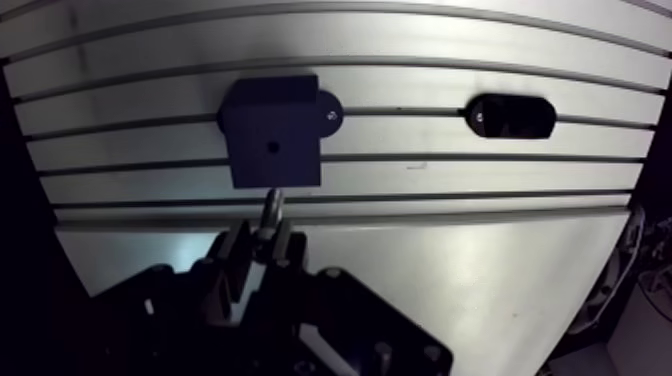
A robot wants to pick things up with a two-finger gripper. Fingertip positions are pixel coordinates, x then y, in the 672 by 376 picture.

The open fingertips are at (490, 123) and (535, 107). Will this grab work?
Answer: No

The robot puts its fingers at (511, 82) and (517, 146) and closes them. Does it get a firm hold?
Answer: Yes

